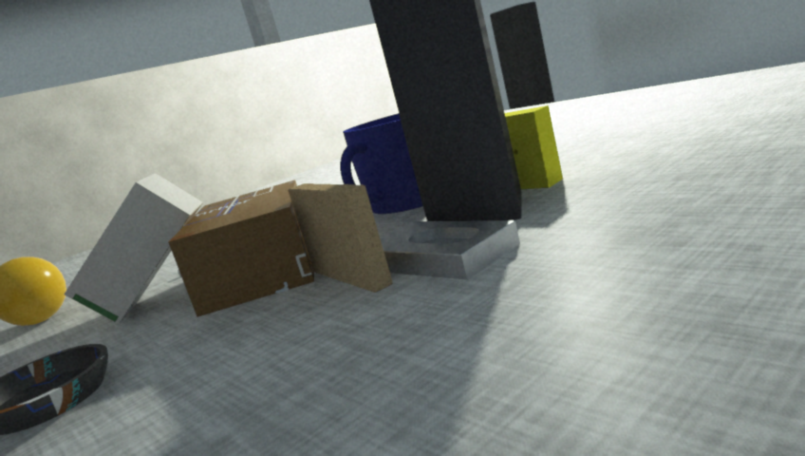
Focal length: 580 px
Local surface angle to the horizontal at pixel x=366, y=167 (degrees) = 87
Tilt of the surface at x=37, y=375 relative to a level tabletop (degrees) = 62
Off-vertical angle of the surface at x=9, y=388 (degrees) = 26
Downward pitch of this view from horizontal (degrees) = 14
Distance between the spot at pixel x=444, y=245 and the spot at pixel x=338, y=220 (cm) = 7
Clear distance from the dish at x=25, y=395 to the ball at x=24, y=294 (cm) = 14
